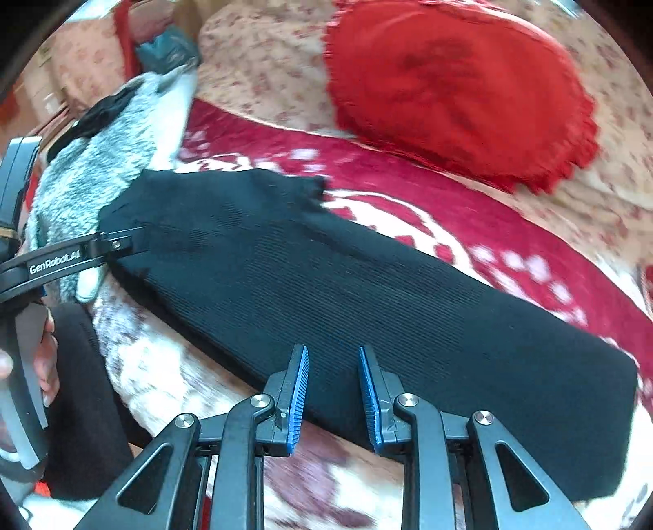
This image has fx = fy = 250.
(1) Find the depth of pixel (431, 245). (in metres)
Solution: It's 0.175 metres away.
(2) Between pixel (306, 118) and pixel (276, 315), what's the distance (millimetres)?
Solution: approx 447 millimetres
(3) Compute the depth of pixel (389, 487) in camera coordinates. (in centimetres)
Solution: It's about 10.6 centimetres away.
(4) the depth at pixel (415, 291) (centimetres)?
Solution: Its depth is about 13.8 centimetres.
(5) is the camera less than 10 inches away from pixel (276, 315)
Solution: Yes
